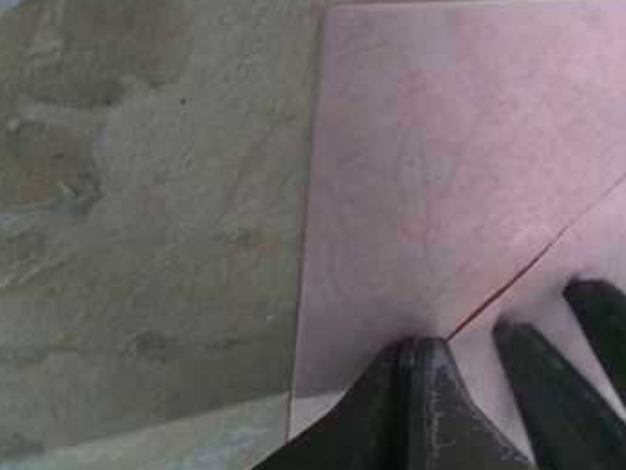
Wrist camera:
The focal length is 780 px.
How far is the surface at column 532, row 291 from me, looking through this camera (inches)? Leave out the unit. 6.1
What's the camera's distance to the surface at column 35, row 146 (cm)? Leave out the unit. 9.6
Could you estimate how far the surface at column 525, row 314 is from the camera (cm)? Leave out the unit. 15.9
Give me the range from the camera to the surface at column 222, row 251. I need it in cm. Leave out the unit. 11.7
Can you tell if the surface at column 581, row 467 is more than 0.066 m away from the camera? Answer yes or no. yes
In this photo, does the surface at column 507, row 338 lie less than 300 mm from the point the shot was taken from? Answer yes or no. yes
